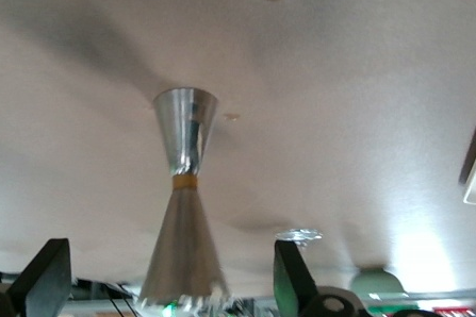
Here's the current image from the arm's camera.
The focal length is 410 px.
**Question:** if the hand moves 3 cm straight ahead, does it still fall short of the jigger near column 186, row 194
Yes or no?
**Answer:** yes

